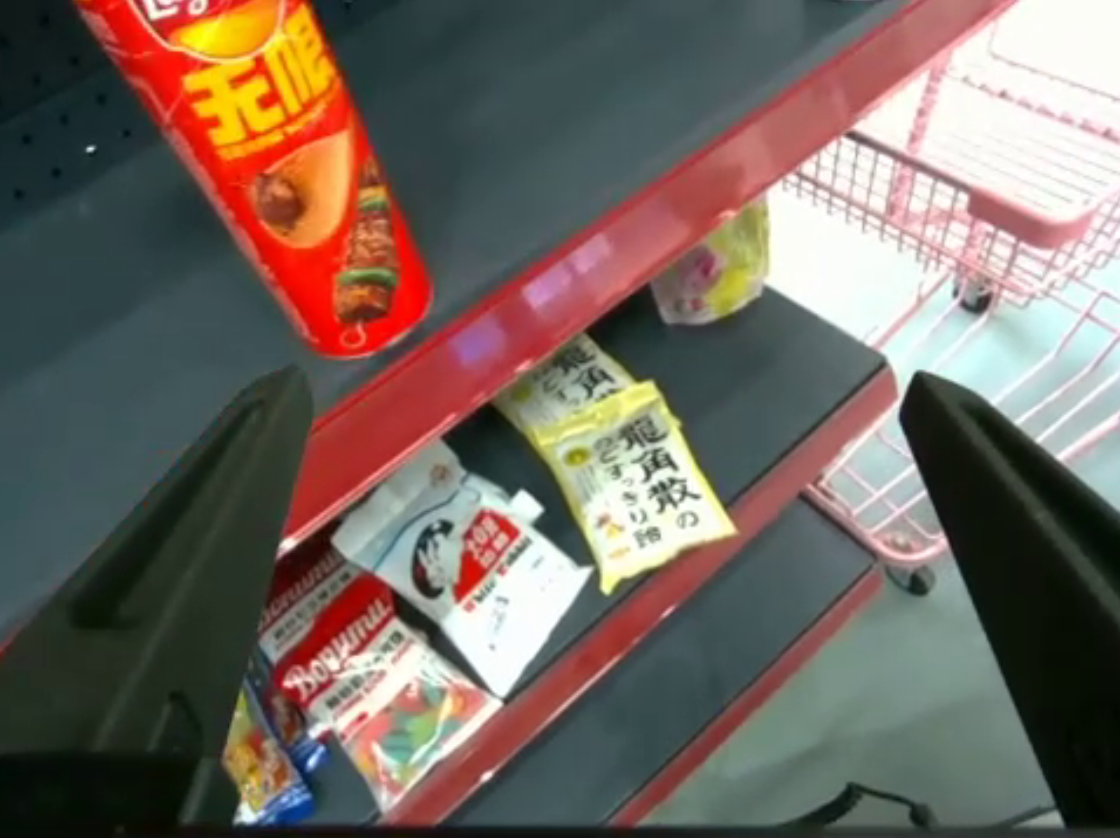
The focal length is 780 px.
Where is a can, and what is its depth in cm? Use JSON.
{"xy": [223, 62], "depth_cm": 24.3}
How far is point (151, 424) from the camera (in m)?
0.354
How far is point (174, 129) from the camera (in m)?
0.259
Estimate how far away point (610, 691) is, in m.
1.060
